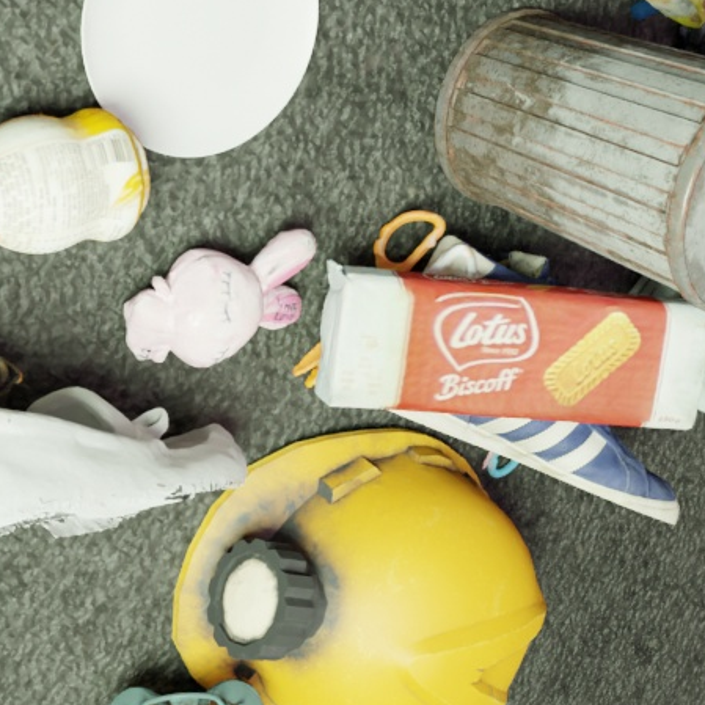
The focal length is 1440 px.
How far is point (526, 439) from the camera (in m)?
0.845
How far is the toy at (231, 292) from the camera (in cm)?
76.1
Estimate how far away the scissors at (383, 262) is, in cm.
83.0
